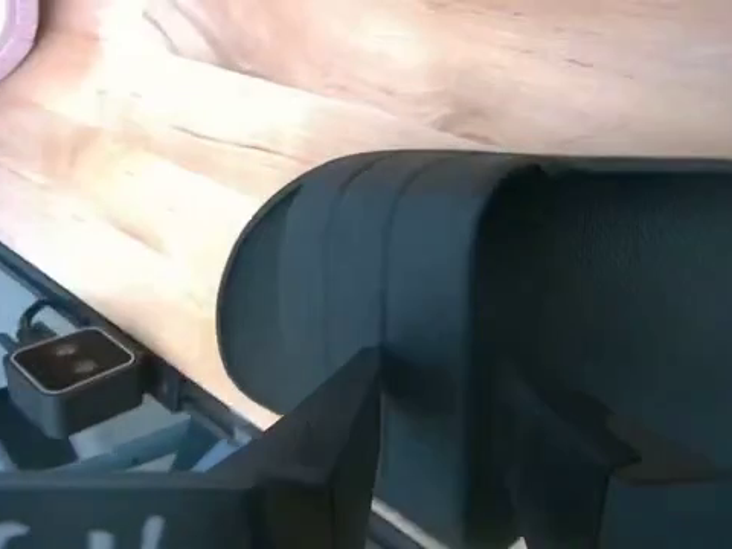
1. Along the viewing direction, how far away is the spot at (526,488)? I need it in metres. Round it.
0.08 metres
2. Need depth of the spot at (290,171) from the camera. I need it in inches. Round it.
8 inches
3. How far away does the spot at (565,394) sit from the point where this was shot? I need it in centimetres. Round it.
8 centimetres
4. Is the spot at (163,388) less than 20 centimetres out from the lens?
No
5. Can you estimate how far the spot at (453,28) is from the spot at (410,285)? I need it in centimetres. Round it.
9 centimetres
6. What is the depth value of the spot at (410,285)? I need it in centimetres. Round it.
10 centimetres
